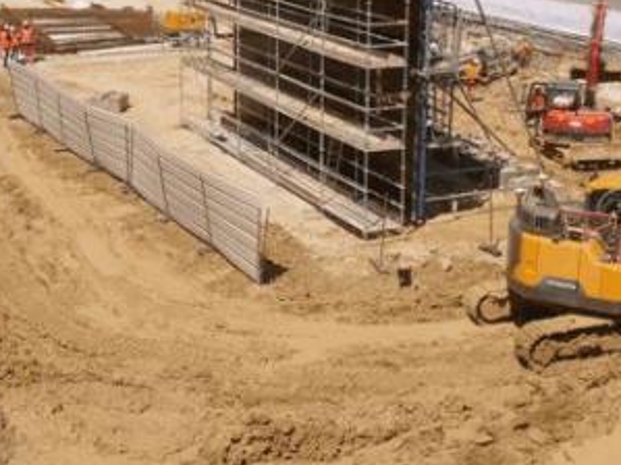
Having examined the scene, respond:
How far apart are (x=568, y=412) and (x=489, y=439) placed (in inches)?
50.9

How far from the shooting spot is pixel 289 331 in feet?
51.9

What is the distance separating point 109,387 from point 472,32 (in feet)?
69.7

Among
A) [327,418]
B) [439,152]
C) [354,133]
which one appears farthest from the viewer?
[439,152]

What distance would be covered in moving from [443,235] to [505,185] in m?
2.92

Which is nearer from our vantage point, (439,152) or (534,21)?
(439,152)

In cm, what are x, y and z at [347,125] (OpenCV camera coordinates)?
(63, -180, 1954)

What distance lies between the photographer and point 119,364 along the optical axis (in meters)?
14.8

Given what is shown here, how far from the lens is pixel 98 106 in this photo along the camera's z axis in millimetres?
24453

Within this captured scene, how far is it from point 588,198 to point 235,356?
4.99 meters

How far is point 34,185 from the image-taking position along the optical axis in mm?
21530

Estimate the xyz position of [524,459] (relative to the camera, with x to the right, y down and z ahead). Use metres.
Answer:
(2.37, 2.53, 13.07)

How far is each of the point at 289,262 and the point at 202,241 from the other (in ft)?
5.14

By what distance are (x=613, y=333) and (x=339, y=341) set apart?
11.6 ft

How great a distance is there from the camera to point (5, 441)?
13.2 meters

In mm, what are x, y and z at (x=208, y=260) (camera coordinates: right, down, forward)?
(-1576, 432, 17940)

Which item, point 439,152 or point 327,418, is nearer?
point 327,418

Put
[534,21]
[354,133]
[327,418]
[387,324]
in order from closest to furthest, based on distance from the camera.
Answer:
[327,418] → [387,324] → [354,133] → [534,21]

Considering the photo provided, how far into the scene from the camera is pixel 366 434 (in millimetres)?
13182

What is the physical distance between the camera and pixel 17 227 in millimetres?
19521

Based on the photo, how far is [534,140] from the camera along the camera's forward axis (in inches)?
933

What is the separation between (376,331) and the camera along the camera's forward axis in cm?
1584

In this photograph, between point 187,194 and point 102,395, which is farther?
point 187,194
